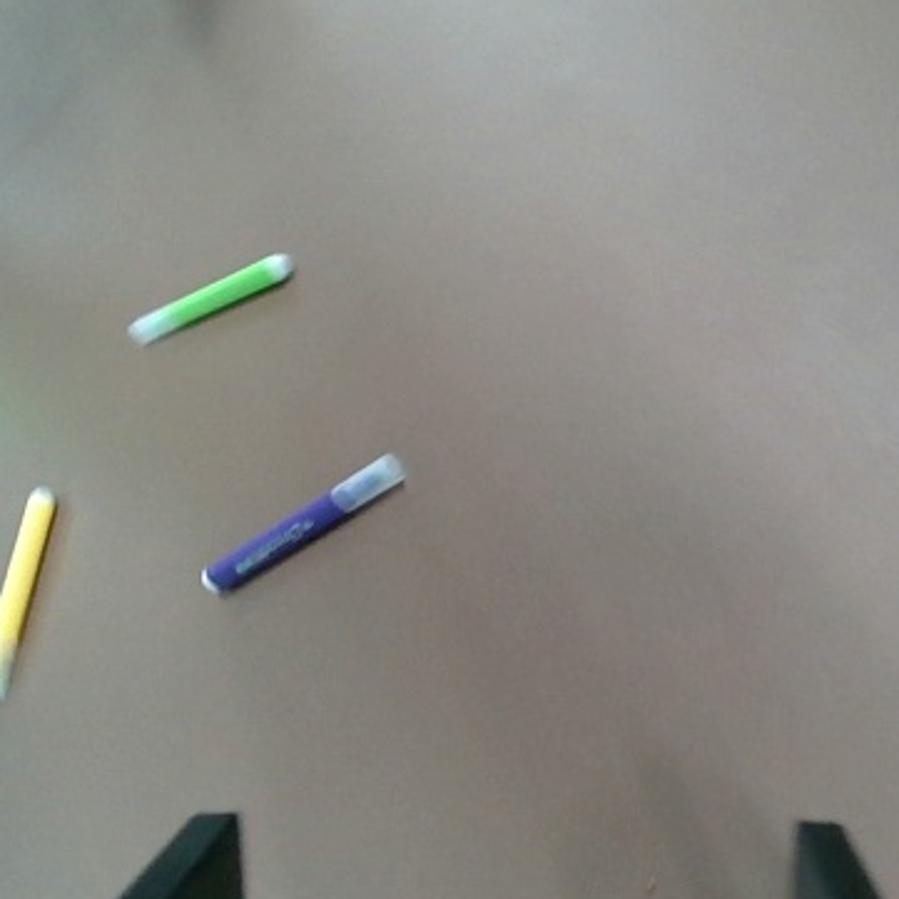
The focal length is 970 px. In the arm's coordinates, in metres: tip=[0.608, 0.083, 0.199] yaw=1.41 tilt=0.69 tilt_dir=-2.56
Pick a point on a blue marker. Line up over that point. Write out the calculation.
Blue marker: at (317, 516)
Going straight down, the gripper lands at: (845, 852)
Offset right in the image ≈ -0.252 m
Offset up in the image ≈ 0.168 m
Image right, in the arm's axes = (cos(yaw), sin(yaw)) = (cos(1.41), sin(1.41)) = (0.160, 0.987)
Image up, in the arm's axes = (-sin(yaw), cos(yaw)) = (-0.987, 0.160)
Move = offset right × image right + offset up × image up = -0.252 × (0.160, 0.987) + 0.168 × (-0.987, 0.160) = (-0.206, -0.222) m
New position = tip + move = (0.608, 0.083) + (-0.206, -0.222) = (0.402, -0.139) m
Distance to move = √((-0.206)² + (-0.222)²) = 0.303 m
Lined up to begin with (within 0.02 m)? 0.303 ≥ 0.02, so no
